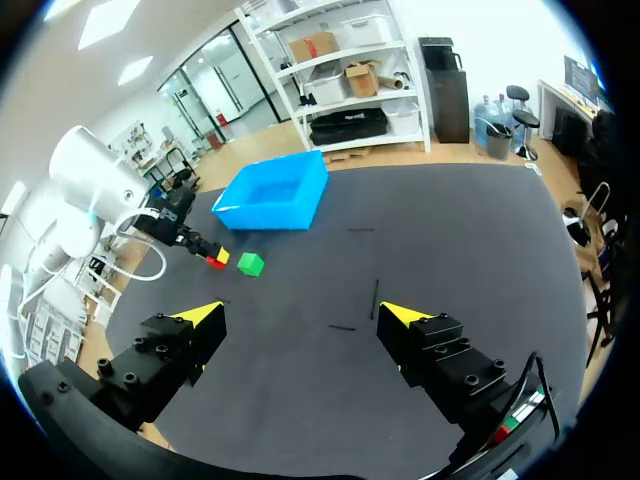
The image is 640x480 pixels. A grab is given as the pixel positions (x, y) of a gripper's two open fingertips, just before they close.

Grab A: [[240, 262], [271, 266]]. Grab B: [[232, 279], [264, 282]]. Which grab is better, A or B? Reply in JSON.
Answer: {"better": "A", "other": "misses"}

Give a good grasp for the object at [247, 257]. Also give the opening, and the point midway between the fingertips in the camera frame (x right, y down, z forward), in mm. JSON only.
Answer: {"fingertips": [[245, 284], [262, 251]], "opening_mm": 71, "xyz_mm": [-100, 62, 372]}

